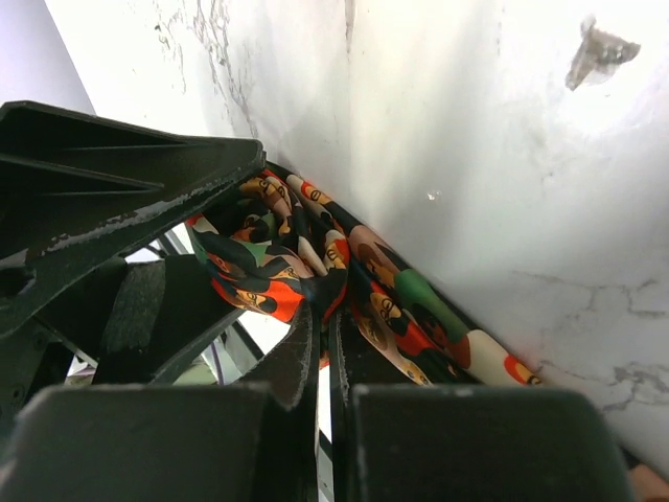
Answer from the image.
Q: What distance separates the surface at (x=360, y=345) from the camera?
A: Estimated at 9.8 centimeters.
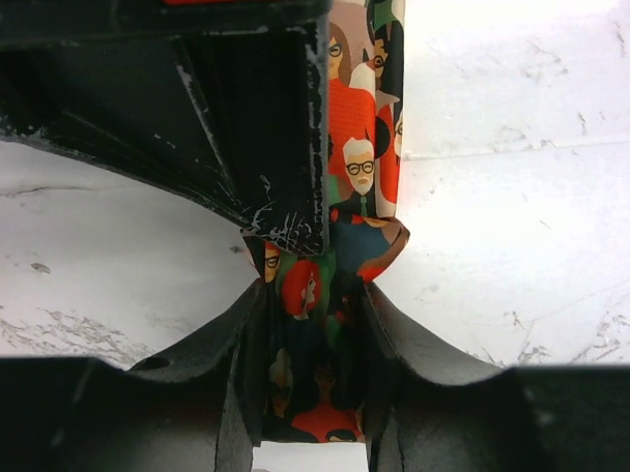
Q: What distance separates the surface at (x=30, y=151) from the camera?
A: Estimated at 14.7 centimeters.
